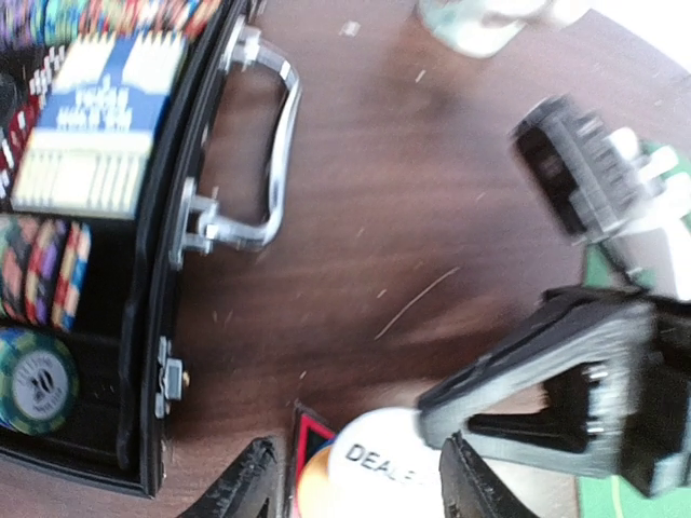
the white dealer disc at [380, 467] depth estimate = 118mm
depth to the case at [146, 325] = 108mm
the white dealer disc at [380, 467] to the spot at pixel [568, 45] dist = 395mm
